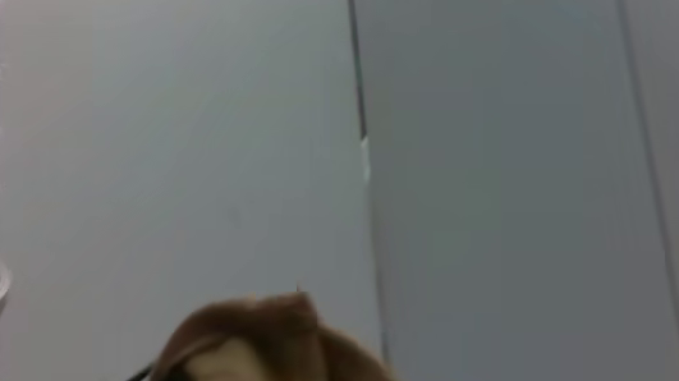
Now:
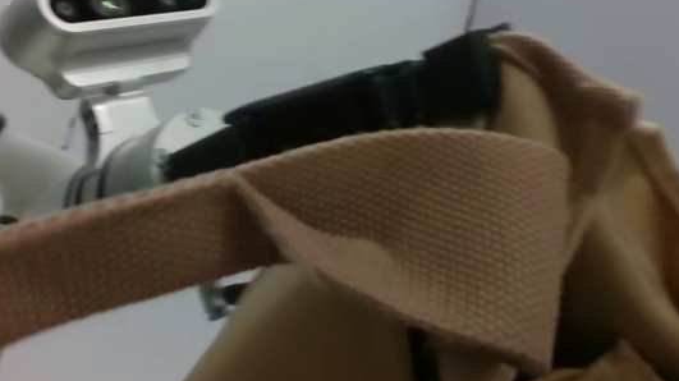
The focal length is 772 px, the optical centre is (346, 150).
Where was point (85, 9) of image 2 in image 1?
out of view
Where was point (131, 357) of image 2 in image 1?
out of view
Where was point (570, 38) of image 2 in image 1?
[446, 101]
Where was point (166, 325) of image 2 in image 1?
out of view
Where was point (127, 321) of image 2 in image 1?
out of view
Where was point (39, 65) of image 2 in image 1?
out of view
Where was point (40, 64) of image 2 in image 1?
out of view
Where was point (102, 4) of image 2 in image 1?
out of view
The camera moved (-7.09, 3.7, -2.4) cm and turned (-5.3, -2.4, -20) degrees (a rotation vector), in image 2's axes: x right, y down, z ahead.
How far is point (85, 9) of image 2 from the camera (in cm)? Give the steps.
Same point in image 1: out of view, so can't triangulate
Depth ≈ 29.1 cm
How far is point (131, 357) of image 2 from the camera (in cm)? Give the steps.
Same point in image 1: out of view, so can't triangulate
Depth ≈ 77.5 cm
